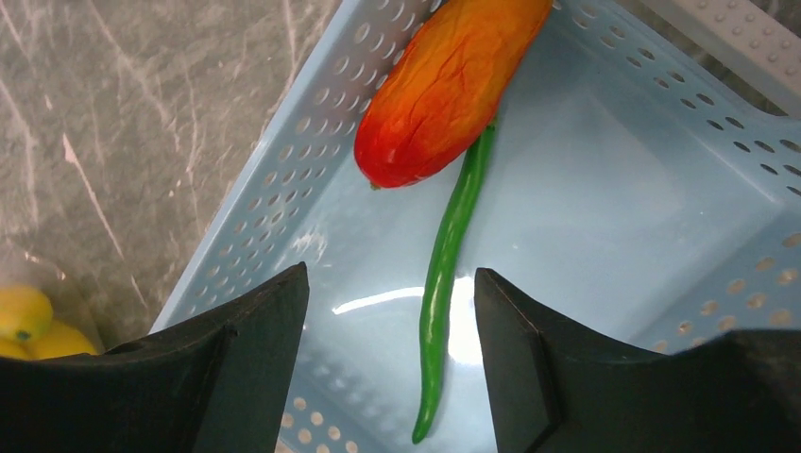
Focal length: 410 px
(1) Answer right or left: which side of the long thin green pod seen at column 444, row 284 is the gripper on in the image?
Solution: left
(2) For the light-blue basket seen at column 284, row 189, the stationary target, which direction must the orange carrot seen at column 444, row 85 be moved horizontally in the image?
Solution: left
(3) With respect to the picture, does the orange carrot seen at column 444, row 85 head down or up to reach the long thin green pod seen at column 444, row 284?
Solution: down
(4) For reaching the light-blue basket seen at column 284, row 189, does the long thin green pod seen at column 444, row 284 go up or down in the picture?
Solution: up
